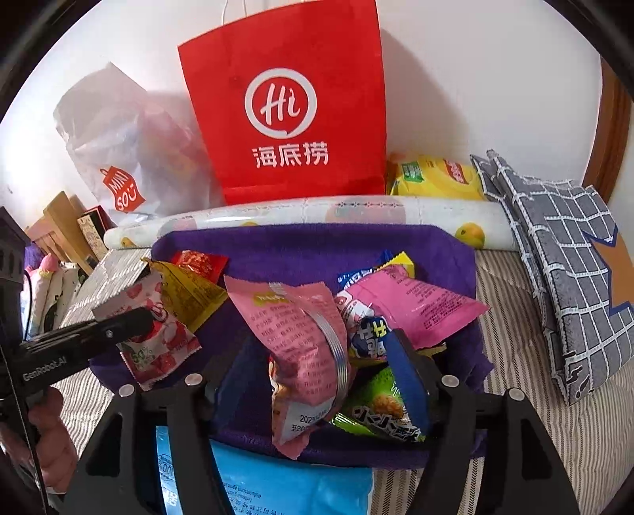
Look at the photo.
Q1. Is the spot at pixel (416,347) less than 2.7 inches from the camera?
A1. No.

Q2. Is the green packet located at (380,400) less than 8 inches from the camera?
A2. Yes.

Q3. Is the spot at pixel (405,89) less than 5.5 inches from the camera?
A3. No.

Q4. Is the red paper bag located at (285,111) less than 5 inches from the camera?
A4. No.

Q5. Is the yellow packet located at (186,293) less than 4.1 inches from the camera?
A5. No.

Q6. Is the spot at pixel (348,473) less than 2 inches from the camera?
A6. No.

